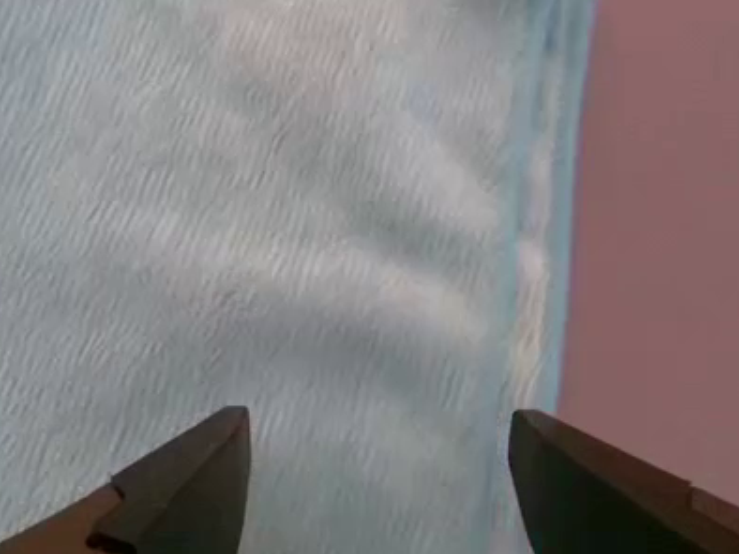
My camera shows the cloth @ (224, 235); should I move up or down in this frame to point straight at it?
up

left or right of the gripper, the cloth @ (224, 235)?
left

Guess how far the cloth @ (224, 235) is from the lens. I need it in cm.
15.0 cm

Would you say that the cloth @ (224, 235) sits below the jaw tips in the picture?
no

